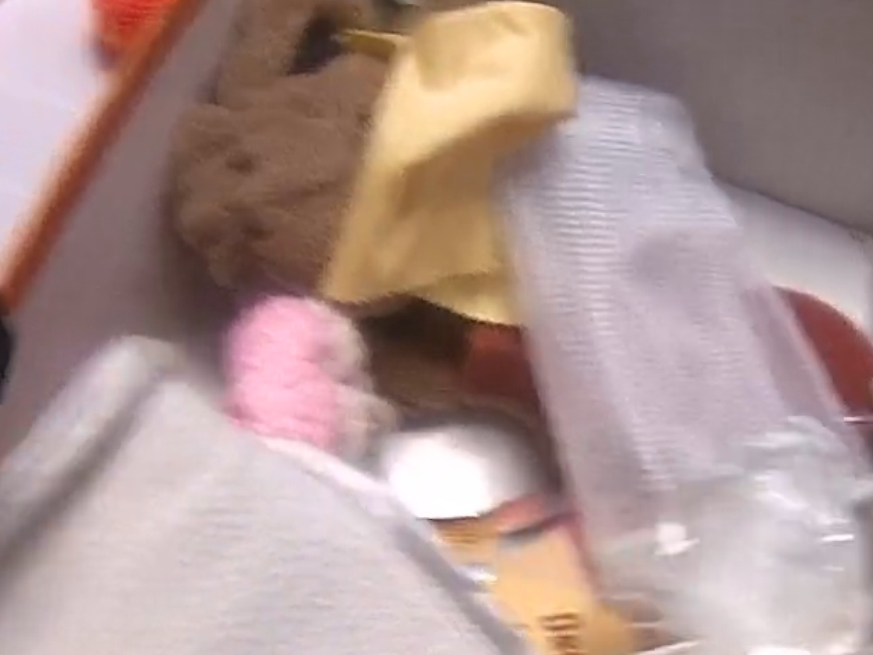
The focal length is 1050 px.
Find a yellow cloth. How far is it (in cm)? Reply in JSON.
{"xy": [477, 82], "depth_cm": 23.6}
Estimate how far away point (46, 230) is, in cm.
18.8
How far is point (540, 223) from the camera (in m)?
0.267
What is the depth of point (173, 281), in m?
0.278
